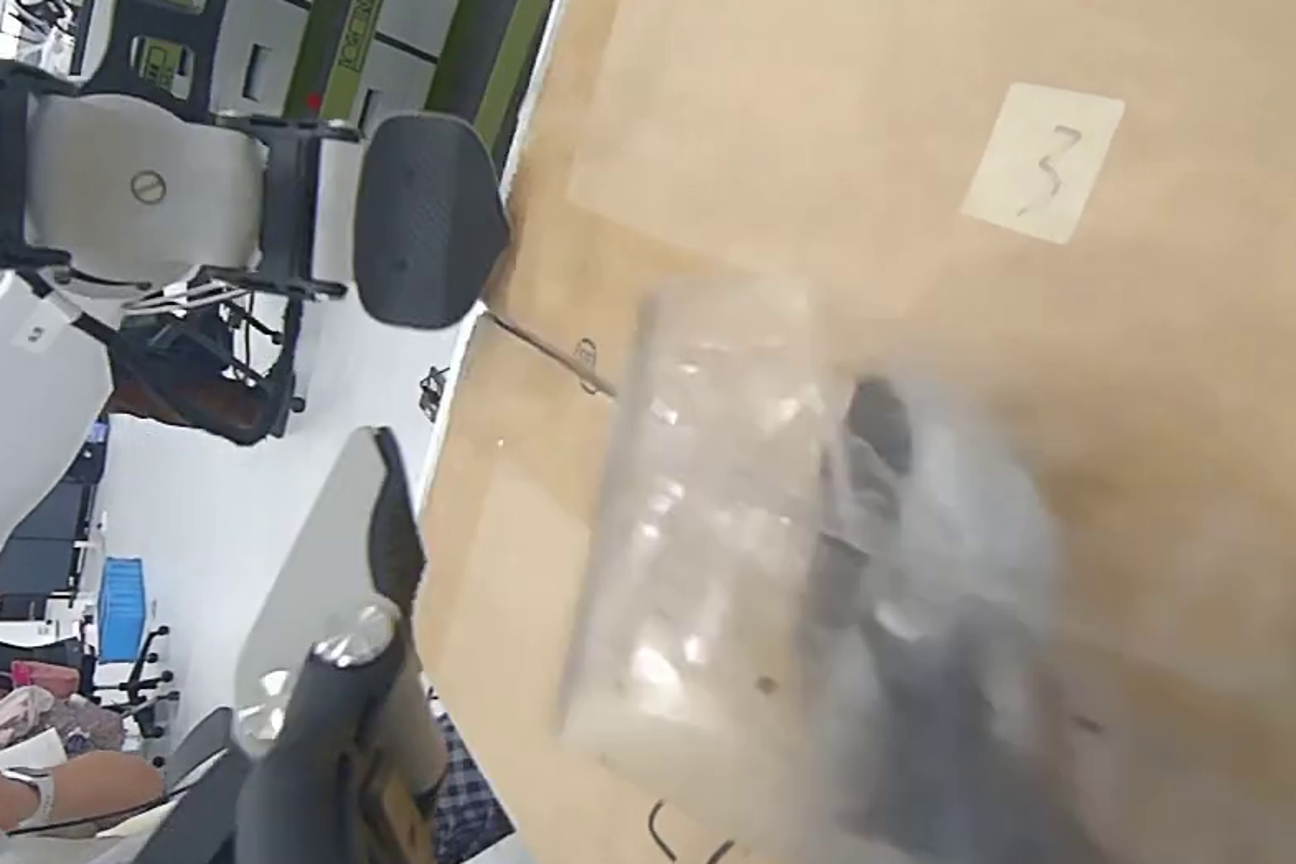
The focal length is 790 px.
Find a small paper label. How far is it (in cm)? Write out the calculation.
Location: (1047, 164)
Edge pixels: (1014, 233), (1068, 89)
Apparent span = √((1068 - 1014)² + (233 - 89)²) = 154 px
Real span ≈ 2.1 cm
Depth = focal length × real span / apparent span = 790 × 2.1 / 154 = 10.8 cm
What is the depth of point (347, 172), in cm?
21.5
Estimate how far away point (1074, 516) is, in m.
0.101
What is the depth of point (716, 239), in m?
0.163
